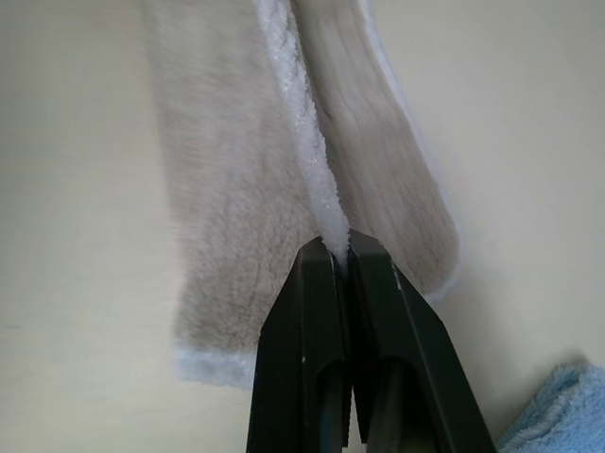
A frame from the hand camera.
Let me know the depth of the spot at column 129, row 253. 143 millimeters
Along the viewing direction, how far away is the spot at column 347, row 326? 69 millimeters
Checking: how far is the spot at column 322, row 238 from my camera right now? 84 millimeters
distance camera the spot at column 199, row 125 154 millimeters
